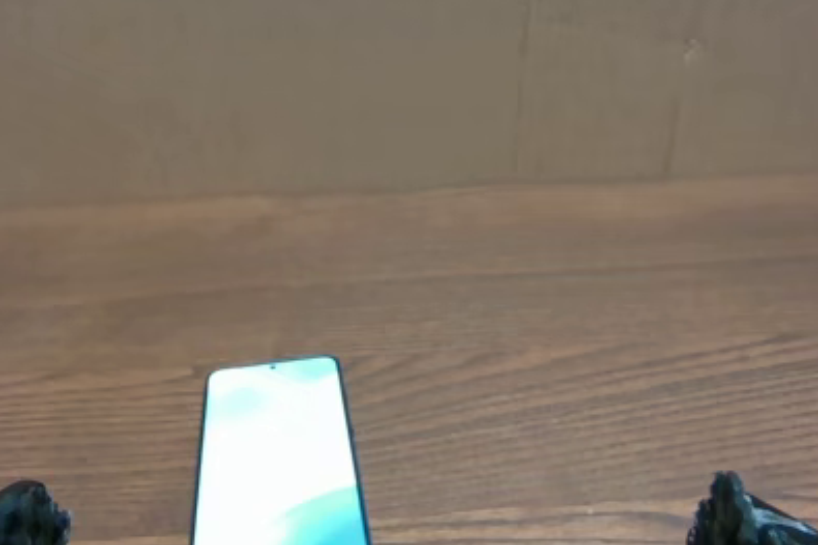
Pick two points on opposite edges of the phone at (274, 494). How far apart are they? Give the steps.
Actual span ≈ 7.3 cm
Edges: (196, 505), (358, 483)
Span in the image = √((358 − 196)² + (505 − 483)²) = 163 px
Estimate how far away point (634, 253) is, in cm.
50.8
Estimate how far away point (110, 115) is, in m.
0.58
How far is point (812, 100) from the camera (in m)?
0.61
